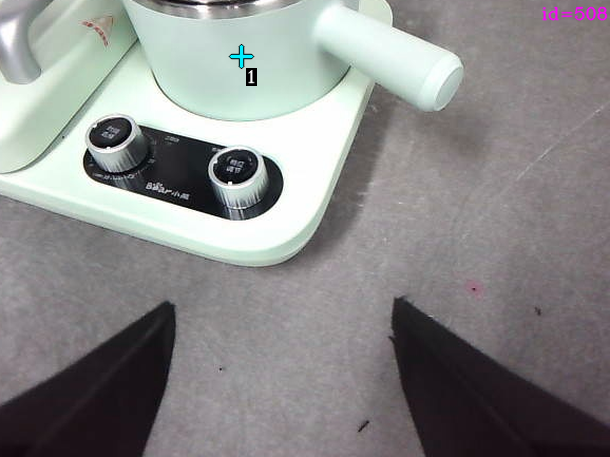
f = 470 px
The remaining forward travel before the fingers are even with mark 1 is 18.4 centimetres.
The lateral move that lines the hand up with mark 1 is 2.3 centimetres to the left.
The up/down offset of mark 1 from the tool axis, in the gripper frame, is 5.1 centimetres up.
